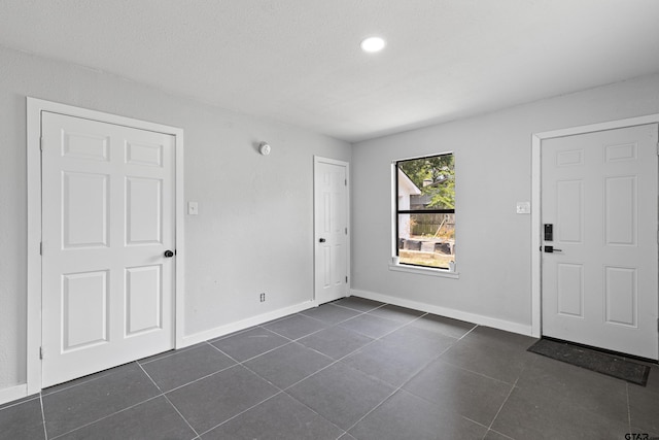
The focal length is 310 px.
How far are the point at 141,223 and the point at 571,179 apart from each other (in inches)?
164

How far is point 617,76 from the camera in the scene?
2695mm

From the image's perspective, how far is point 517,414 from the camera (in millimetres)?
2000

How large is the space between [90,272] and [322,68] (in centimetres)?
256

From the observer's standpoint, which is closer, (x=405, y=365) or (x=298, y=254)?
(x=405, y=365)

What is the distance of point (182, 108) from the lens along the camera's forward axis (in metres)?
3.08

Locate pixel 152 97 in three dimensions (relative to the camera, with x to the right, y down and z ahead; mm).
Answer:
(-1658, -1150, 2883)

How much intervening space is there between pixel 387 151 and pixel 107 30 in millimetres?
3475

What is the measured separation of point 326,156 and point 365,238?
142 centimetres

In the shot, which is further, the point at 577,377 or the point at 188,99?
the point at 188,99

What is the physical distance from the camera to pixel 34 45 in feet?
7.14

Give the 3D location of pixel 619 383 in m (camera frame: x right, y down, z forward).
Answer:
(2.22, 1.25, 2.35)

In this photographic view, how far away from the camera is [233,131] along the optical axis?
347 centimetres

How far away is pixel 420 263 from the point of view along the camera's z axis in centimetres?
438

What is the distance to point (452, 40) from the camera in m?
2.13

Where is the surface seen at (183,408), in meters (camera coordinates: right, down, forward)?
(-0.99, 1.28, 2.08)

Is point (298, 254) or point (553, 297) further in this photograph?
point (298, 254)

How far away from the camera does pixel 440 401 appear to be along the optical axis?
7.07 feet

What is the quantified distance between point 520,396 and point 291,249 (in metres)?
2.81

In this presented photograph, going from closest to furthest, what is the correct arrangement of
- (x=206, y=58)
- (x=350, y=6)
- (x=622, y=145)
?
(x=350, y=6) < (x=206, y=58) < (x=622, y=145)

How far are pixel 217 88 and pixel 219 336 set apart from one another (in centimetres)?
254

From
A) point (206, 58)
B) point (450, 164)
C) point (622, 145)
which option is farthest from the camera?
point (450, 164)

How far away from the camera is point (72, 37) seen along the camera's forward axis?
6.86 ft
